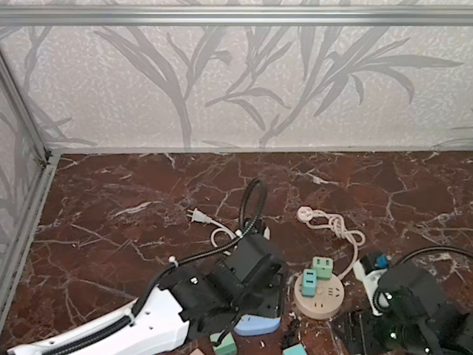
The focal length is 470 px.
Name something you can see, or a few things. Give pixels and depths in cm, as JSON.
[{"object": "black coiled usb cable", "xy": [292, 335], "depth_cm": 90.7}, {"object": "pink power strip cable", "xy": [316, 220], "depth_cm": 109.6}]
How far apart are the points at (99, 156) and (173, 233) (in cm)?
33.8
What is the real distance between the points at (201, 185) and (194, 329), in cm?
65.0
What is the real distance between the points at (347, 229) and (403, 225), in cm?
14.0
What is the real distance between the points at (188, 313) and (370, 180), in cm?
77.8
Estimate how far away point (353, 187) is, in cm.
116.9
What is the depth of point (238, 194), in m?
1.157
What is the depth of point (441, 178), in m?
1.186
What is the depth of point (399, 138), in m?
1.270
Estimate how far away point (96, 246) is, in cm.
105.7
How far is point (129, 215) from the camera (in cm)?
111.8
